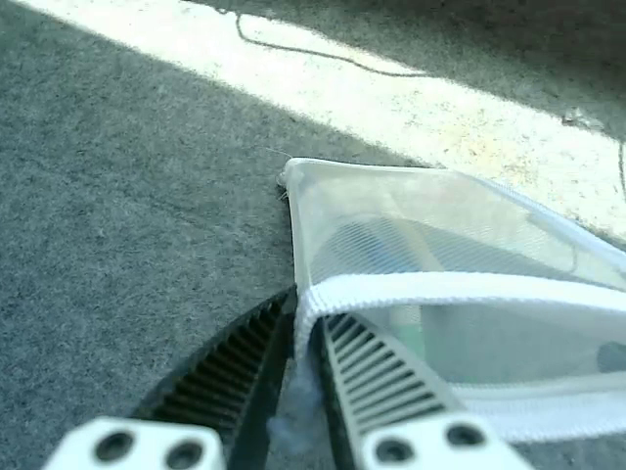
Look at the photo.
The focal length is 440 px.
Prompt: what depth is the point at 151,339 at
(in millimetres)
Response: 276 millimeters

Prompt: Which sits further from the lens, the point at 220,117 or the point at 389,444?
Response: The point at 220,117

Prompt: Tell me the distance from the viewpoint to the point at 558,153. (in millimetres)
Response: 328 millimeters

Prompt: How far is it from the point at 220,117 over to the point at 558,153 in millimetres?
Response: 249 millimeters

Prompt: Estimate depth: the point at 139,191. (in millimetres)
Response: 302 millimeters

